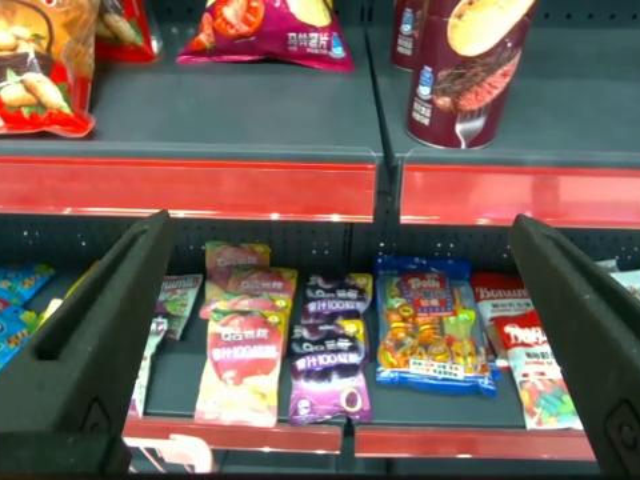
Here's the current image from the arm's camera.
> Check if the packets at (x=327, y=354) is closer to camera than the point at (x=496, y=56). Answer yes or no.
No
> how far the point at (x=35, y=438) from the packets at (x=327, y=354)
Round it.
Approximately 59 centimetres
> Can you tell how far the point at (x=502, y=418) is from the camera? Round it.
Approximately 58 centimetres
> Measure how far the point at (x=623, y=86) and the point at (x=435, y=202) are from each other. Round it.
Approximately 24 centimetres
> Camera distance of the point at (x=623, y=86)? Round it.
Approximately 39 centimetres
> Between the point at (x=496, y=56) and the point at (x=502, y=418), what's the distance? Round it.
Approximately 49 centimetres
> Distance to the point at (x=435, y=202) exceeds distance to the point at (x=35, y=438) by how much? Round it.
Approximately 24 centimetres
